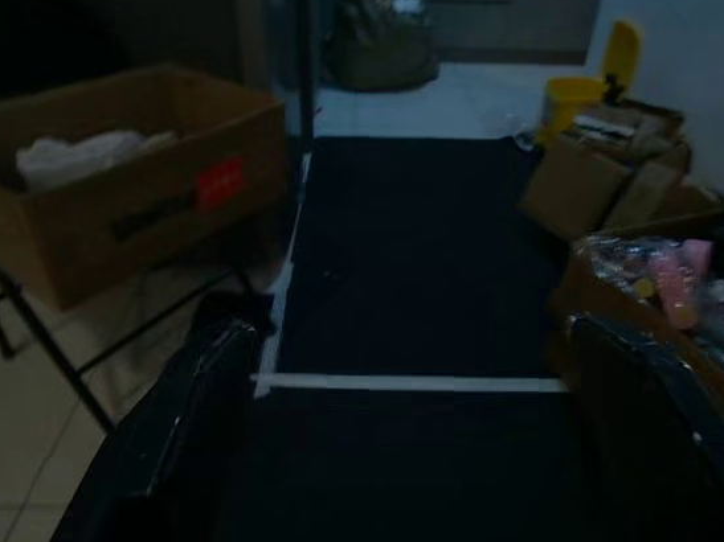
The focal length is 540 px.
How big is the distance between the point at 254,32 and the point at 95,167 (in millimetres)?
443

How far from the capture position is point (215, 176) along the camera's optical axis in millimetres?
831

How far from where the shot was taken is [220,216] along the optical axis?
875mm

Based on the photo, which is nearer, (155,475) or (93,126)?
(155,475)

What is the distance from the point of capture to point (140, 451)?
0.230 ft

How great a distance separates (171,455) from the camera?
69mm

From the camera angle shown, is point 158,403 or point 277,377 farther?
point 277,377

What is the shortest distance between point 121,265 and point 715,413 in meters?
0.781

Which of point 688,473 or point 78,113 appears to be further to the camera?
point 78,113

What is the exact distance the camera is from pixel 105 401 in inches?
42.00

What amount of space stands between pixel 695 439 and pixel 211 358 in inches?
2.75

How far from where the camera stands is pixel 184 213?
810 millimetres

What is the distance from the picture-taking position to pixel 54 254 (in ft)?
2.190

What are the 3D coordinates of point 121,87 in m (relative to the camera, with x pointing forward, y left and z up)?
(0.961, 0.425, 0.324)

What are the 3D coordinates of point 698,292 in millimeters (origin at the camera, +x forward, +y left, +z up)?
(838, -528, -34)

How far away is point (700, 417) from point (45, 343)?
3.260 feet

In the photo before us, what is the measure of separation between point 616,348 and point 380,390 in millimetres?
1017

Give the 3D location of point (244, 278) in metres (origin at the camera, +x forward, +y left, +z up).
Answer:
(1.179, 0.253, -0.015)

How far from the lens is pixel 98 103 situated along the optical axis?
0.936 m

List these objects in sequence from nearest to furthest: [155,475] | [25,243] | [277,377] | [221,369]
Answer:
[155,475]
[221,369]
[25,243]
[277,377]

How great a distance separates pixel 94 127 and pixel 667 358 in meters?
1.031

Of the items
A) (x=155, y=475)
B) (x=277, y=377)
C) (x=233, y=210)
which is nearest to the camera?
(x=155, y=475)

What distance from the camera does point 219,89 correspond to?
96.9cm
